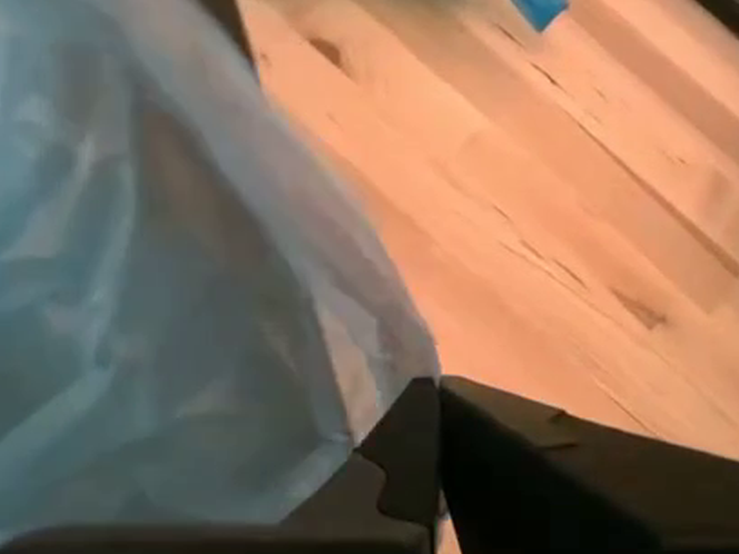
[request] If you stretched a string from the spot at [738, 384] straight to the spot at [652, 162], how long would it be? Round it. Answer in a sentence.
[reply] The 3D distance between the spot at [738, 384] and the spot at [652, 162] comes to 16 centimetres.
[request] Now find how far the spot at [621, 376] is from the spot at [525, 229]. Round it. Answer in a sentence.
[reply] A string stretched from the spot at [525, 229] to the spot at [621, 376] would measure 11 centimetres.
[request] How do the spot at [714, 24] and the spot at [738, 384] compare, which is closer to the camera? Answer in a sentence.
[reply] Looking at the spot at [714, 24] and the spot at [738, 384], what sits nearer the lens is the spot at [738, 384].
[request] Are the camera and the spot at [478, 17] separated by more than 56 centimetres?
[reply] no
